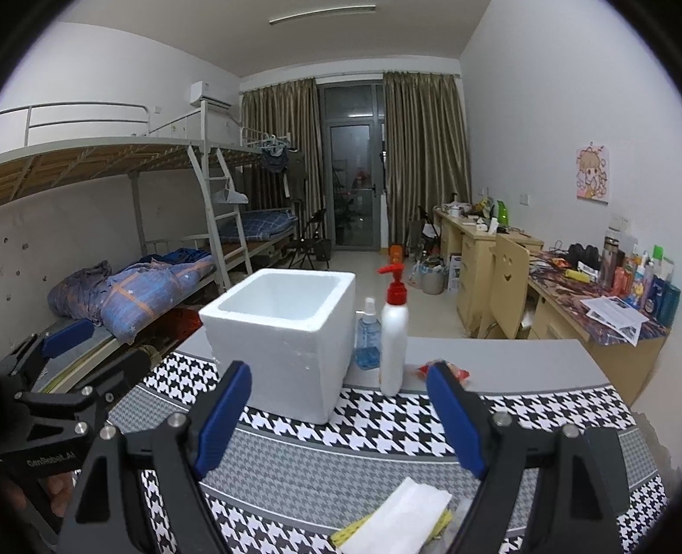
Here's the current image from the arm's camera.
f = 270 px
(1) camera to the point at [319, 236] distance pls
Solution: 3.49 metres.
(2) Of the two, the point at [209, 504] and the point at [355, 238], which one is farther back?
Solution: The point at [355, 238].
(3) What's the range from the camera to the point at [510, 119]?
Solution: 1.72 metres.
